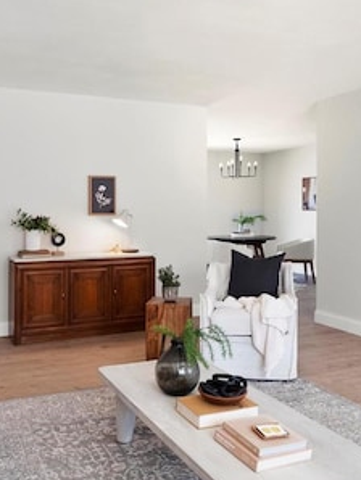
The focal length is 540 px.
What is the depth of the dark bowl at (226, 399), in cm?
218.8
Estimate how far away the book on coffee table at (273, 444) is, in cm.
184.4
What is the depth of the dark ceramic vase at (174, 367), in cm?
242.6
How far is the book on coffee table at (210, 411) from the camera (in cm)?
216.6
